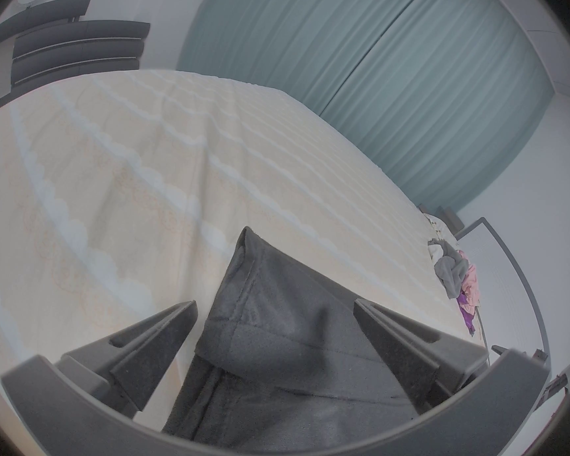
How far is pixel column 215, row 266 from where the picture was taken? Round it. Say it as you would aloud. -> eleven centimetres
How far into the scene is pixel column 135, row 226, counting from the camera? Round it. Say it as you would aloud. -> nine centimetres
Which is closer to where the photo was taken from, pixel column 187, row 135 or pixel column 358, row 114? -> pixel column 187, row 135
